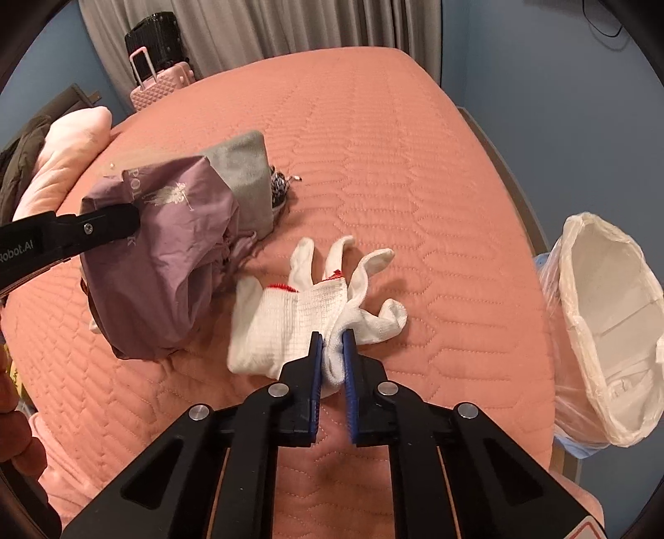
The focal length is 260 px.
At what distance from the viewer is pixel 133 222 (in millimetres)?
95

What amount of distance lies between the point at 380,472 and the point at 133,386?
19.9 cm

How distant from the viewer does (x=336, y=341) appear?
119 millimetres

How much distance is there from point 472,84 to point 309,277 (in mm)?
1737

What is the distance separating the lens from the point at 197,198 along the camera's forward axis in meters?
0.120

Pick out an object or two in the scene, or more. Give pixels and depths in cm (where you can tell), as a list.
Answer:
- white knit glove (291,319): 13.8 cm
- white-lined trash bin (610,332)

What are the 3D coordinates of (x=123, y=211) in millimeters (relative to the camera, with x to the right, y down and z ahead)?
(-98, -30, 88)

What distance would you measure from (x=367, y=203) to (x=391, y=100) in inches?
10.95

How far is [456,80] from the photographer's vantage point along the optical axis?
1161 mm

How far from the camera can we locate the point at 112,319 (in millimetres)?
93

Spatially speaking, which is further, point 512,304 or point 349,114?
point 349,114

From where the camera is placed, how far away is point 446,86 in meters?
1.234

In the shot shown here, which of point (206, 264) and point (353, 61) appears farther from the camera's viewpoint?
point (353, 61)

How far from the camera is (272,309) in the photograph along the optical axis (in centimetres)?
14.2

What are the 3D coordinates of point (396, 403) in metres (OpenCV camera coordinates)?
(0.020, 0.039, 0.070)

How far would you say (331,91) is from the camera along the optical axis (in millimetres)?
405

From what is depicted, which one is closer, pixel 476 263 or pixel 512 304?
pixel 512 304

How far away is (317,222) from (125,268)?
152 millimetres
